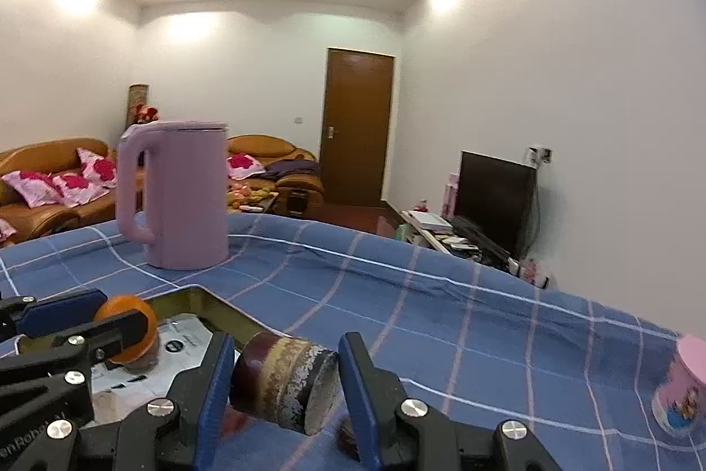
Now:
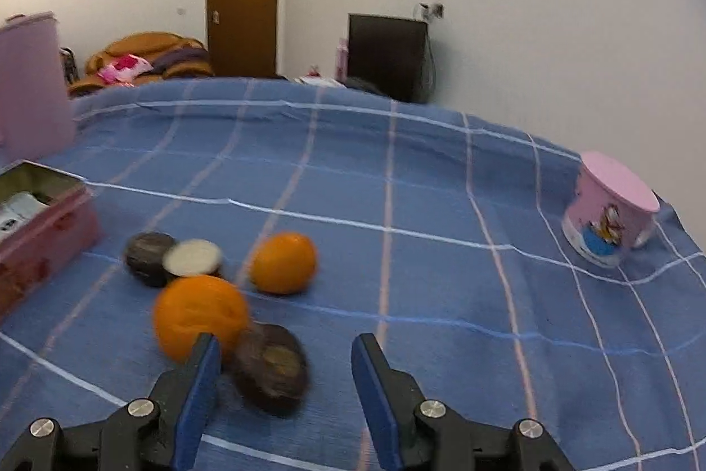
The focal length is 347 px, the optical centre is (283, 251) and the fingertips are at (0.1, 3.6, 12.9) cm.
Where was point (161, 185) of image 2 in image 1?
[335, 344]
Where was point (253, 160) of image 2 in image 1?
[419, 334]
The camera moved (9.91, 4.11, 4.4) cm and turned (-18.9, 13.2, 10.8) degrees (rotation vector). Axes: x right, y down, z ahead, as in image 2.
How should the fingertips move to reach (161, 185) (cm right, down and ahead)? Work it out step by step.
Match in image 1: (335, 344)
Lens distortion: too large to triangulate
Depth: about 31.0 cm
Right of the camera: about -11.7 cm
Down from the camera: about -6.3 cm
Offset = (right, down, depth) - fingertips = (-11.7, -6.3, 31.0) - (0.1, 3.6, 12.9) = (-11.8, -9.9, 18.1) cm
Between the fingers? no
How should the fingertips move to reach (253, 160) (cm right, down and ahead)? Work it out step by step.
Match in image 1: (419, 334)
Lens distortion: too large to triangulate
Depth: about 35.2 cm
Right of the camera: about -3.2 cm
Down from the camera: about -9.6 cm
Offset = (right, down, depth) - fingertips = (-3.2, -9.6, 35.2) - (0.1, 3.6, 12.9) = (-3.3, -13.2, 22.3) cm
Between the fingers? no
